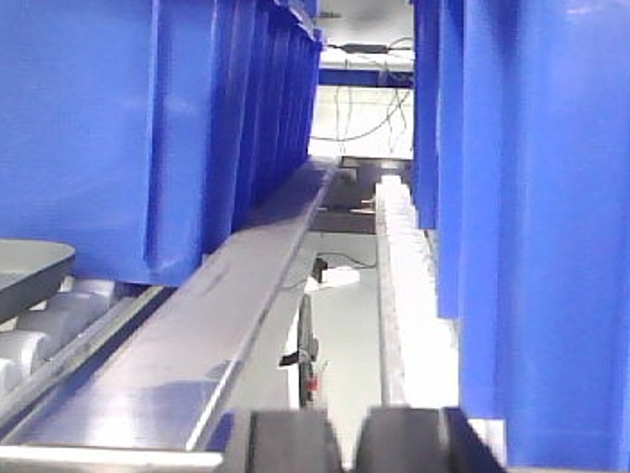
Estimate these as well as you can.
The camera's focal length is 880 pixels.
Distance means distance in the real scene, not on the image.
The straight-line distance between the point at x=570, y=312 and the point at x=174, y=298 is nineteen centimetres.
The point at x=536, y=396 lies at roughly twenty centimetres from the camera.
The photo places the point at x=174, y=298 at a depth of thirty-four centimetres.
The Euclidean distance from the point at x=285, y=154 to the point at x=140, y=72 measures thirty-one centimetres.
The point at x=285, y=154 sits seventy-four centimetres from the camera.
